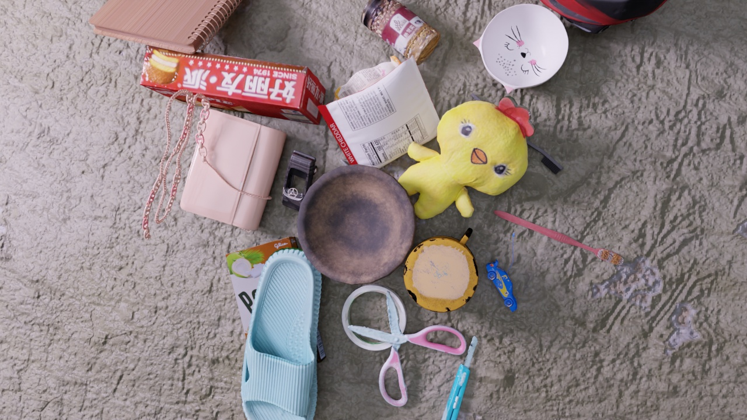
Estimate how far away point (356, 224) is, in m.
0.708
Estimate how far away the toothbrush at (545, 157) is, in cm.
76.1
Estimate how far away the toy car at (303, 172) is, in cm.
77.8
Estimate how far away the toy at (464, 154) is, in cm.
73.5
